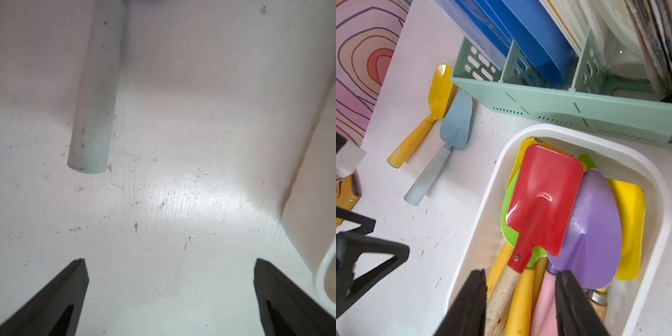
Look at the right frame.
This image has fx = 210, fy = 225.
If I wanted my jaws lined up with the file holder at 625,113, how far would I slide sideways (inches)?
right by 3.3 inches
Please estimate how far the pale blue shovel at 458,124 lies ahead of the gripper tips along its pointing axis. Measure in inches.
roughly 11.4 inches
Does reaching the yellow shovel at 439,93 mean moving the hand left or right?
left
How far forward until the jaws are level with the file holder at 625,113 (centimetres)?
roughly 11.4 centimetres
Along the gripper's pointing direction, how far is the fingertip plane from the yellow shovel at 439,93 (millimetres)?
roughly 337 millimetres
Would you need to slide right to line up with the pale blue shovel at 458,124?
no
